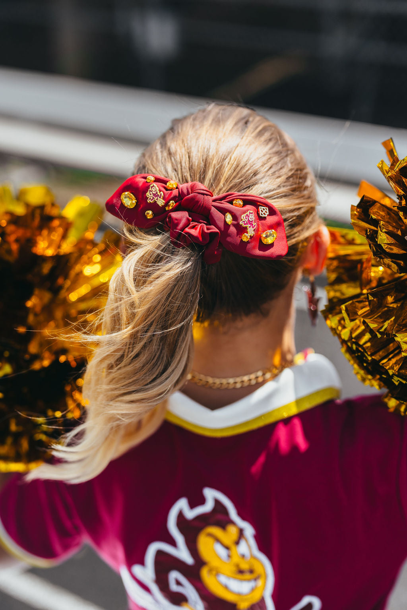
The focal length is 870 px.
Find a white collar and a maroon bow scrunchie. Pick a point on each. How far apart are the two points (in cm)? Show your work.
White collar: at (261, 400), depth ~ 81.3 cm
Maroon bow scrunchie: at (201, 216), depth ~ 71.2 cm
Gap in the image plane ~ 17.0 cm
Depth gap = 81.3 - 71.2 = 10.1 cm
Distance = sqrt(gap in the image plane**2 + depth gap**2) = sqrt(17.0**2 + 10.1**2) = 19.8 cm
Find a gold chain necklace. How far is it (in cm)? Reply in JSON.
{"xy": [237, 380], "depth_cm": 83.5}
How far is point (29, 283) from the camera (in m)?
0.927
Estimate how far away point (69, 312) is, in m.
0.922
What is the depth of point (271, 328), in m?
0.838
